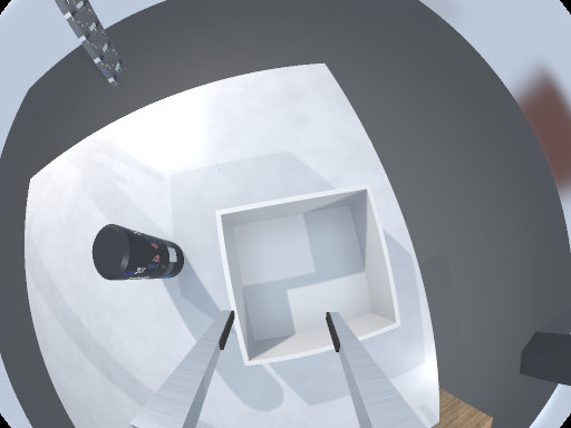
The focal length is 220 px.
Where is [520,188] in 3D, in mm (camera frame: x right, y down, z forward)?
(2538, -271, 1334)

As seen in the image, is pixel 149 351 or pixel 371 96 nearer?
pixel 149 351

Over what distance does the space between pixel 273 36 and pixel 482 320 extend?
3042mm

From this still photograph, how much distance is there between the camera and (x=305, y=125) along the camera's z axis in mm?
340

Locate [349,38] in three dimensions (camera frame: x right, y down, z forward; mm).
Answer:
(656, -1796, 1637)

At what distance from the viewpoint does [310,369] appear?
0.249 metres

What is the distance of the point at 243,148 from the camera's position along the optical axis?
12.79 inches

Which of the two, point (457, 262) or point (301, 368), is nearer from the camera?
point (301, 368)

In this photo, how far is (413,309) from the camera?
273 mm

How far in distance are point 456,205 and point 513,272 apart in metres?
1.009

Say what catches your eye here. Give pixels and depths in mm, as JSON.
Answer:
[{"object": "bin", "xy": [306, 272], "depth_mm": 281}, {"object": "can", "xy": [135, 255], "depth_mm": 163}]

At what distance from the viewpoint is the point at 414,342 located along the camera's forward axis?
0.851 ft

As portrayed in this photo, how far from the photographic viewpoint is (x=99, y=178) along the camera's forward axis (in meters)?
0.304

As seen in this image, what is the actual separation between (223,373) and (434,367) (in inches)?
13.76

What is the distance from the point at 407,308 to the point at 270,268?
0.219m

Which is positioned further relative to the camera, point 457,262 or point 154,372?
point 457,262

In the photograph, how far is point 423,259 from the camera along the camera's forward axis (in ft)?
3.705

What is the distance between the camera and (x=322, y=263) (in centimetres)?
28.4
